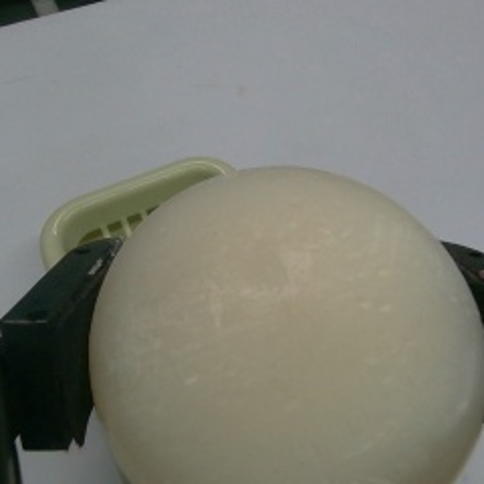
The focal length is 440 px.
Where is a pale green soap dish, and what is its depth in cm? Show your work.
Pixel: (101, 214)
Endpoints: (41, 241), (228, 165)
Size in pixels = sqrt((228 - 41)^2 + (241 - 165)^2) = 202 px
True size ≈ 8.0 cm
Depth = focal length * true size / size in pixels = 440 * 8.0 / 202 = 17.4 cm
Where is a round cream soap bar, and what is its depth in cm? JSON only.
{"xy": [289, 361], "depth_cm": 6.3}
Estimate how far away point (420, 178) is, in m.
0.229
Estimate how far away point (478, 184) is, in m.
0.229
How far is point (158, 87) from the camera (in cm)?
25.6
